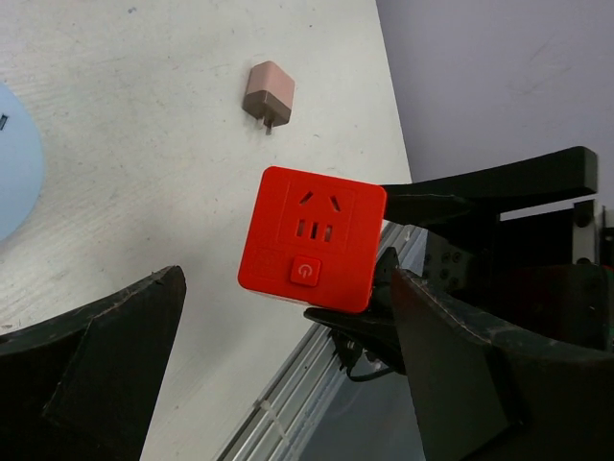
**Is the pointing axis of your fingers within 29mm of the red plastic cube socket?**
yep

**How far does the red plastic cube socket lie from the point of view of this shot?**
~167mm

